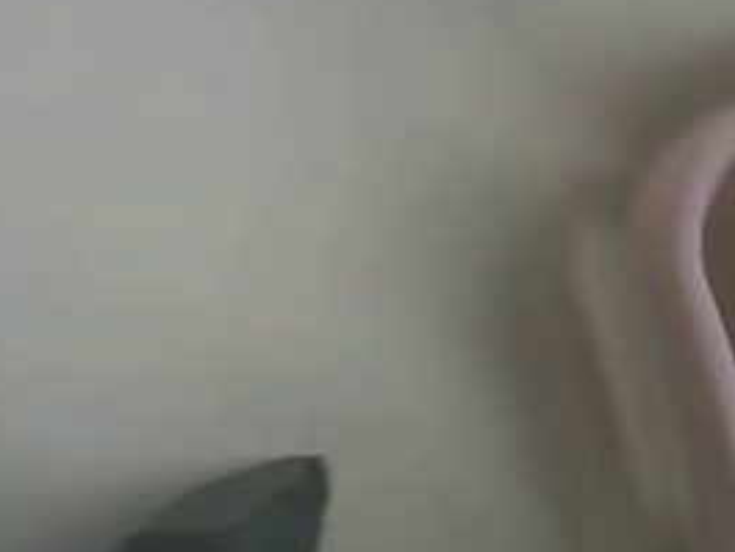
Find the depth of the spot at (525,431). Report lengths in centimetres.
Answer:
Relative to the camera, the spot at (525,431) sits at a depth of 11.5 centimetres.
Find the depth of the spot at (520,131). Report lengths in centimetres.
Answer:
Relative to the camera, the spot at (520,131) sits at a depth of 11.7 centimetres.
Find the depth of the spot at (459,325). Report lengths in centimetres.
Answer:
Relative to the camera, the spot at (459,325) sits at a depth of 11.4 centimetres.
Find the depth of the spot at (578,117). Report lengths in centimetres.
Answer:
Relative to the camera, the spot at (578,117) sits at a depth of 11.8 centimetres.
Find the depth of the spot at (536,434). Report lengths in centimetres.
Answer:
Relative to the camera, the spot at (536,434) sits at a depth of 11.5 centimetres.
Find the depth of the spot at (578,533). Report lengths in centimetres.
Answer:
Relative to the camera, the spot at (578,533) sits at a depth of 11.5 centimetres.
